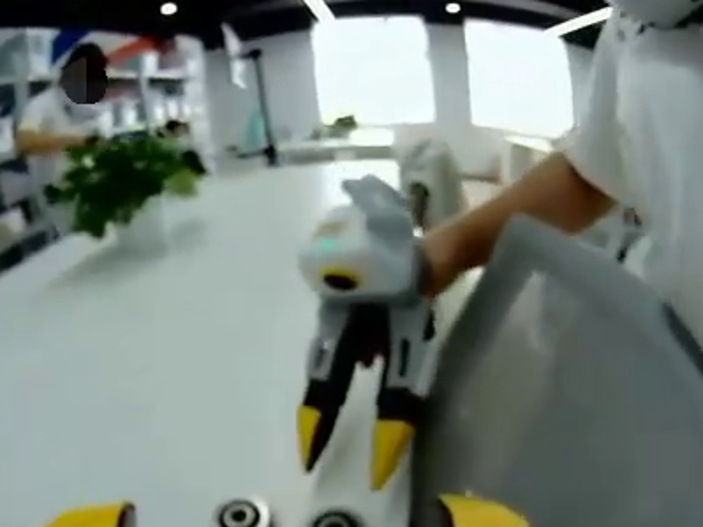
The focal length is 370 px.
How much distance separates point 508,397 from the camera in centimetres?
24.6

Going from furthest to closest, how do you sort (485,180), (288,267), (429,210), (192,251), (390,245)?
(485,180)
(429,210)
(192,251)
(288,267)
(390,245)

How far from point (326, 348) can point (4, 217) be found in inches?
104.39

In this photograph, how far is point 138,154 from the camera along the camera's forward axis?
2.310 ft

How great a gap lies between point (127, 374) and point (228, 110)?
4.90 meters

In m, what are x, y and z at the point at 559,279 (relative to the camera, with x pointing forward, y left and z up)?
(0.232, -0.145, -0.004)

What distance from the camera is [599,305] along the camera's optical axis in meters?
0.19

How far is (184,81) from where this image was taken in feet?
11.97

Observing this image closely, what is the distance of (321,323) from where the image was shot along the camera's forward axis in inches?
11.14

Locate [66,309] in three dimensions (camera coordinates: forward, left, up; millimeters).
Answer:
(537, 515, -65)

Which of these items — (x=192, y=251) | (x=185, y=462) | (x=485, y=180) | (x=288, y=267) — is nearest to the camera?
(x=185, y=462)

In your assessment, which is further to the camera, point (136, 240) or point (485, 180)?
point (485, 180)

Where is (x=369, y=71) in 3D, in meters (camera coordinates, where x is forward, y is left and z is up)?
(4.567, -0.339, 2.570)

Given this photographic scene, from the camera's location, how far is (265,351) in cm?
40.9

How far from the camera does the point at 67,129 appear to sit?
1.19 m

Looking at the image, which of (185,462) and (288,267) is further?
(288,267)

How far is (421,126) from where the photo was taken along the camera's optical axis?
4.76 m

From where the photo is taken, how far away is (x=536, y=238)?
25.9cm

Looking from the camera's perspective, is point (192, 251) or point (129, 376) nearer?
point (129, 376)

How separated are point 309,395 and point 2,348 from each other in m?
0.58

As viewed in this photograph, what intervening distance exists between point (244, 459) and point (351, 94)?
16.570ft

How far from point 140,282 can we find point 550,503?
0.70 meters

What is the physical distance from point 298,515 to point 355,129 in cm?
442.5
